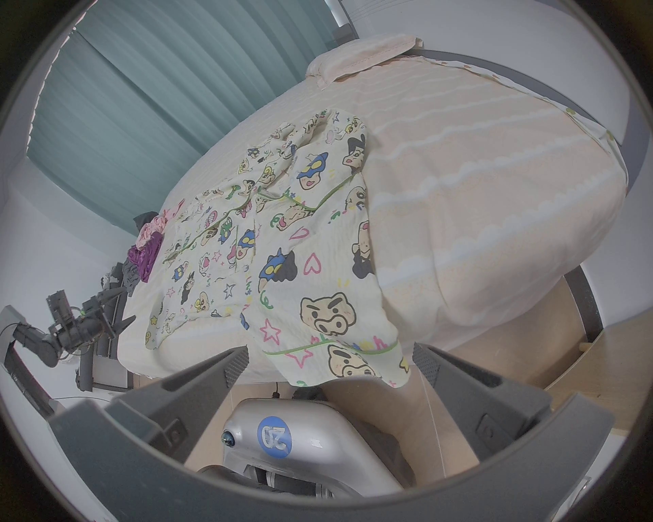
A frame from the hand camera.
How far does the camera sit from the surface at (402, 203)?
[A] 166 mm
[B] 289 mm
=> [A] 166 mm
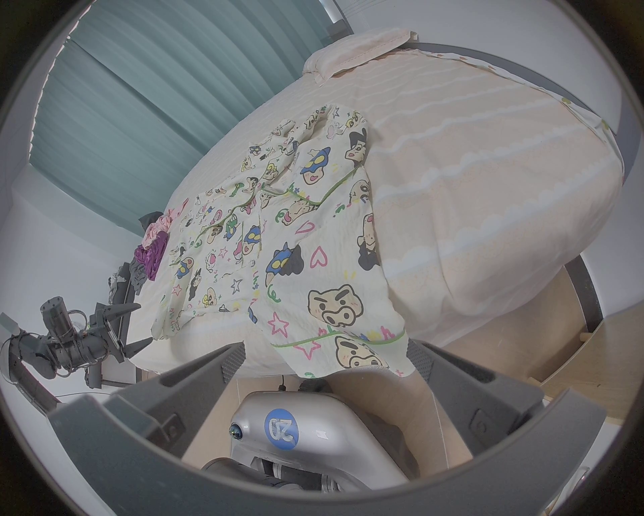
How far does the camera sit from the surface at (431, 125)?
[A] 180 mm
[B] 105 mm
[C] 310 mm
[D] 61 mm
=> [A] 180 mm
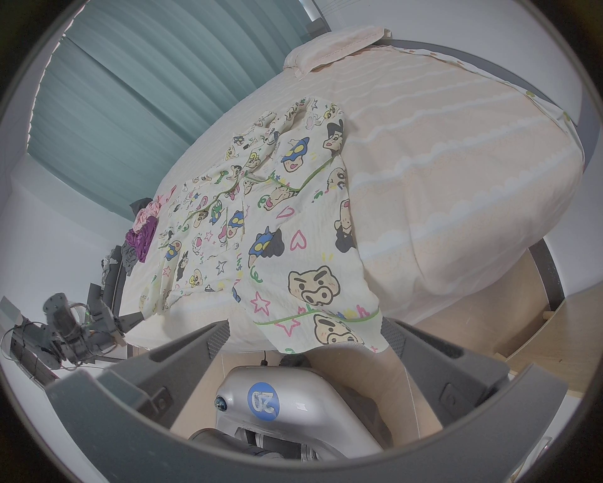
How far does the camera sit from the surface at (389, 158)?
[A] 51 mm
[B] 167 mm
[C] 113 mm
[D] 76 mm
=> [B] 167 mm
